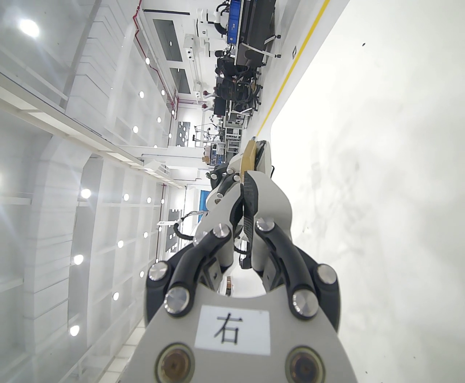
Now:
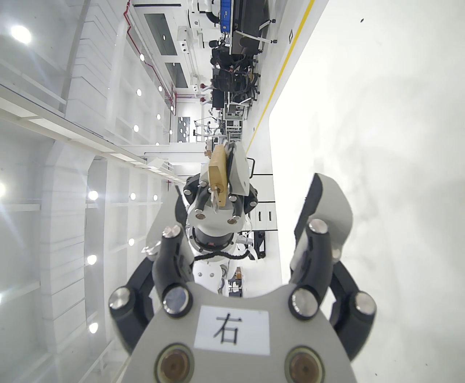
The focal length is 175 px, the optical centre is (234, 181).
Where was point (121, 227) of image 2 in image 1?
[112, 228]
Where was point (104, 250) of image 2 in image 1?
[92, 250]
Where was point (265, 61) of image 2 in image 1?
[268, 74]
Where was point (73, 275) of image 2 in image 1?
[58, 274]
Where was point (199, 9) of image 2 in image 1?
[208, 20]
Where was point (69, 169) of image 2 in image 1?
[64, 165]
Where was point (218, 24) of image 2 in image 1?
[225, 36]
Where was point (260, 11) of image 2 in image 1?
[266, 26]
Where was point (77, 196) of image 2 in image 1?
[69, 193]
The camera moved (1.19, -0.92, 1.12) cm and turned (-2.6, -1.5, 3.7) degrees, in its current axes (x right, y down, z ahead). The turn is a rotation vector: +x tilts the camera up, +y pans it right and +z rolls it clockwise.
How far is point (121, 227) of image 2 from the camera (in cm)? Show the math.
Match in image 1: (112, 228)
Lens distortion: too large to triangulate
Depth ~ 463.9 cm
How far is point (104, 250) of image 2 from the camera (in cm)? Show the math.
Match in image 1: (92, 250)
Lens distortion: too large to triangulate
Depth ~ 399.3 cm
